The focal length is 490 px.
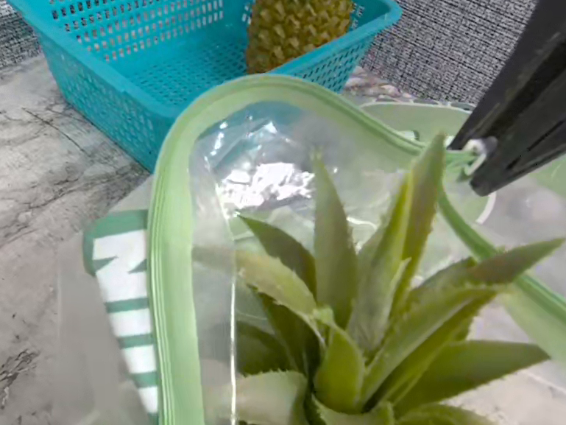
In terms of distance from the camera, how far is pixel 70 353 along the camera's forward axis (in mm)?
323

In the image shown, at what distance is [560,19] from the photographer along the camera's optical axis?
0.538ft

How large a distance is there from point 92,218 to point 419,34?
20.34 inches

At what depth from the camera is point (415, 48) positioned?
748 mm

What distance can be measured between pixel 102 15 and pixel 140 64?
6.8cm

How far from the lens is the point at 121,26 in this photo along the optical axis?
583mm

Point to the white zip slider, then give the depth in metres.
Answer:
[479,149], 0.180 metres

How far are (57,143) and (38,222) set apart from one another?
0.339 ft

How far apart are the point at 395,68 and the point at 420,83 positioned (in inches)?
1.62

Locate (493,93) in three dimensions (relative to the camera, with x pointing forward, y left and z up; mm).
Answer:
(179, -66, 34)

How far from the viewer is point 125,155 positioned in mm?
491

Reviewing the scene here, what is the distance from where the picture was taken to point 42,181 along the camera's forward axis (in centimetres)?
43.9

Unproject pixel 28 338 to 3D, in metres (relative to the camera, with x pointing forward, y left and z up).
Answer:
(0.331, 0.187, -0.086)

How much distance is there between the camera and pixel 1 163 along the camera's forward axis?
44.2 centimetres

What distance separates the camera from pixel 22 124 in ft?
1.60
